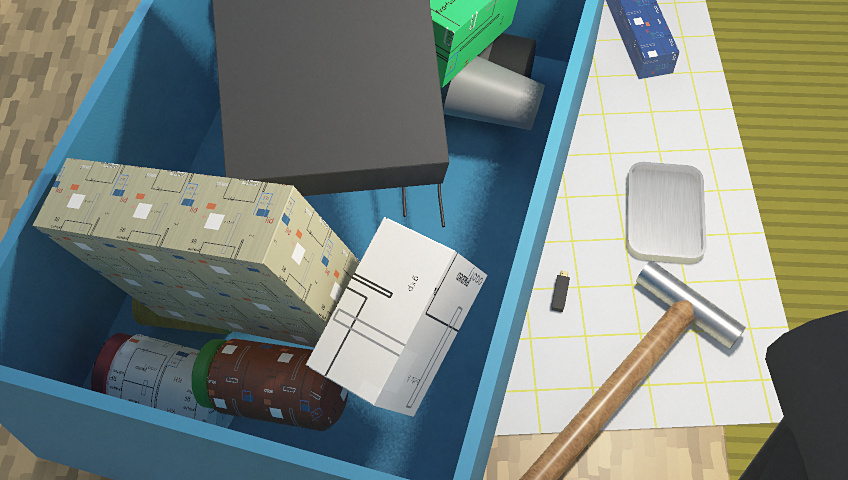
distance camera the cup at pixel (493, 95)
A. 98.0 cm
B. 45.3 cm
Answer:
A
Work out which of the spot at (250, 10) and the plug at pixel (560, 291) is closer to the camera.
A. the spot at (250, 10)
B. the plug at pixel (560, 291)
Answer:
A
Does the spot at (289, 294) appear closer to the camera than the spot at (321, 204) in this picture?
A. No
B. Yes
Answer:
B
